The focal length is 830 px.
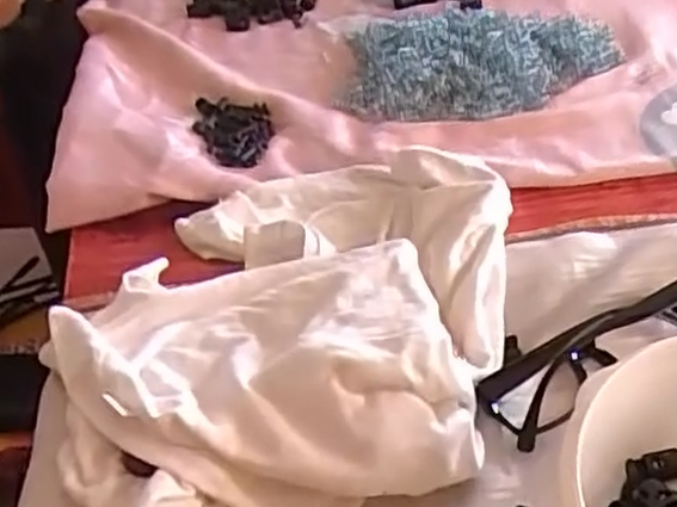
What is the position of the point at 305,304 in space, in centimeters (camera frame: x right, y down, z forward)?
(-1.6, 2.7, 44.5)

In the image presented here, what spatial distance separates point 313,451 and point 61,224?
0.306 m

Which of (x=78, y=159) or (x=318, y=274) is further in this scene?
(x=78, y=159)

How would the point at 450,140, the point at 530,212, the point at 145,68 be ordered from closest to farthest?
1. the point at 530,212
2. the point at 450,140
3. the point at 145,68

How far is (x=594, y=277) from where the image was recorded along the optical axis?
457 millimetres

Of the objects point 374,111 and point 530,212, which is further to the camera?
point 374,111

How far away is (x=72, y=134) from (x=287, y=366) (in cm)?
29.1

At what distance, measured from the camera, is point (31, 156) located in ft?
2.365

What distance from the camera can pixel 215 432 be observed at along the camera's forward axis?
38.3 cm

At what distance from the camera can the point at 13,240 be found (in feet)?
3.673

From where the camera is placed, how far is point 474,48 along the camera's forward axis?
697 mm

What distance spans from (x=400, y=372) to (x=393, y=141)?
27.9 cm

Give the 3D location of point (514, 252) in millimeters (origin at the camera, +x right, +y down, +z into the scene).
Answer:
(107, -1, 500)

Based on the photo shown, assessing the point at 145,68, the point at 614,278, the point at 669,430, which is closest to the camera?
the point at 669,430

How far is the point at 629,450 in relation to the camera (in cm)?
37.1

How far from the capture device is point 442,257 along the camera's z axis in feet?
1.577

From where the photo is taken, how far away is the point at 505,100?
0.631 m

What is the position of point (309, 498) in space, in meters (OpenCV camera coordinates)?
(-0.011, 0.105, 0.367)

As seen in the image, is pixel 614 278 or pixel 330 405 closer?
pixel 330 405

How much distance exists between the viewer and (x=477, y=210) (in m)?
0.484

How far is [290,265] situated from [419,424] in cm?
15.2

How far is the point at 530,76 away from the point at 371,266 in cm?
28.0

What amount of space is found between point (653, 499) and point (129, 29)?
0.584 metres
